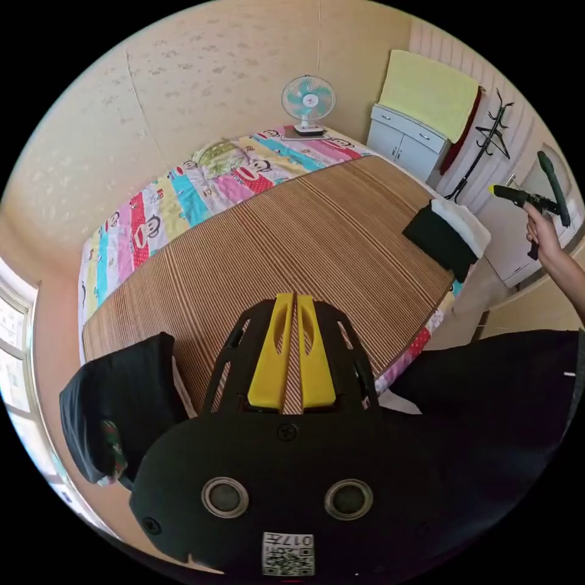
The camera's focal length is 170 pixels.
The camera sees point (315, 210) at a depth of 691 mm.
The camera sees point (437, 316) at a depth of 532 mm.
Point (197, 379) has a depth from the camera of 461 mm.
